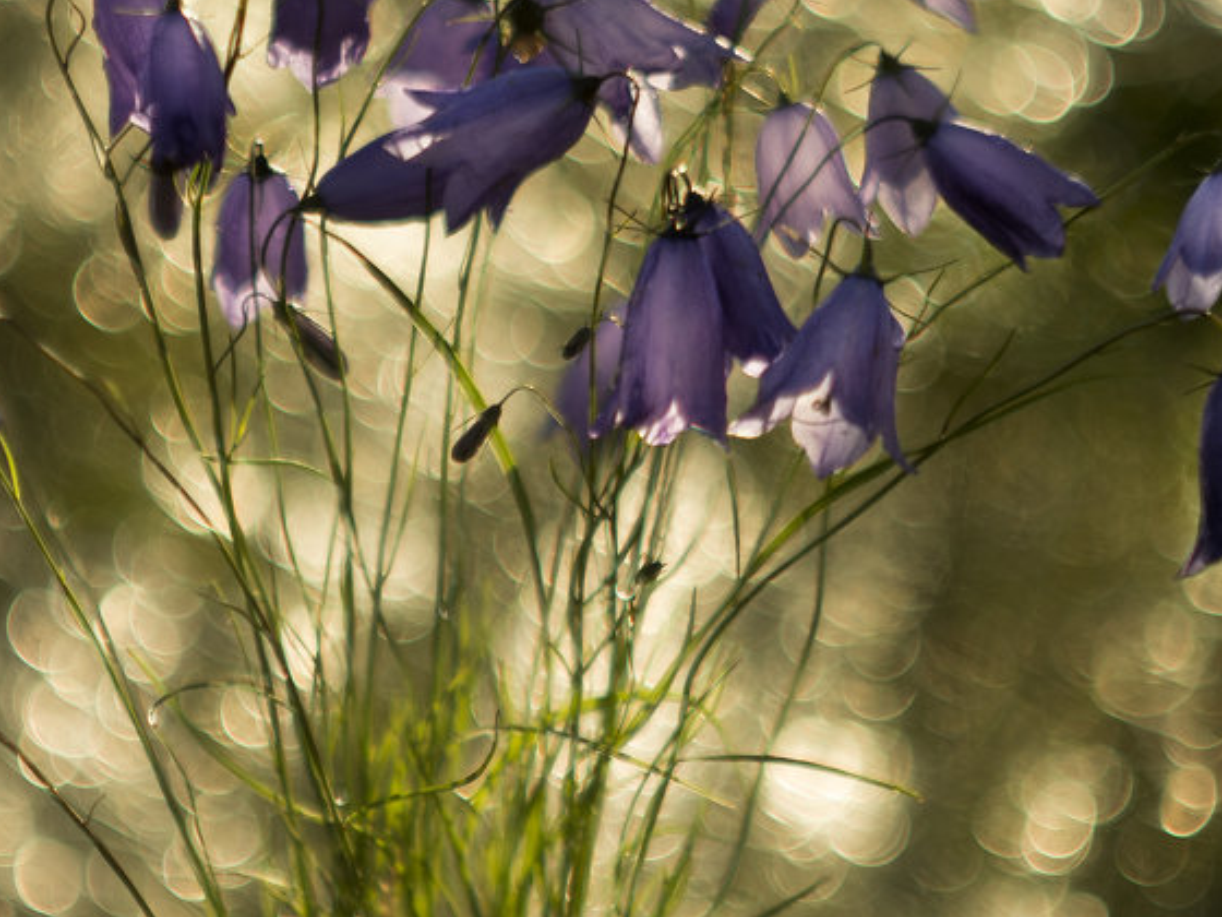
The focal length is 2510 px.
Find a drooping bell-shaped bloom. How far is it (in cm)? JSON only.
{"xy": [463, 151], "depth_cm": 18.2}
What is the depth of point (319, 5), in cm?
19.1
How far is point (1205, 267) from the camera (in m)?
0.194
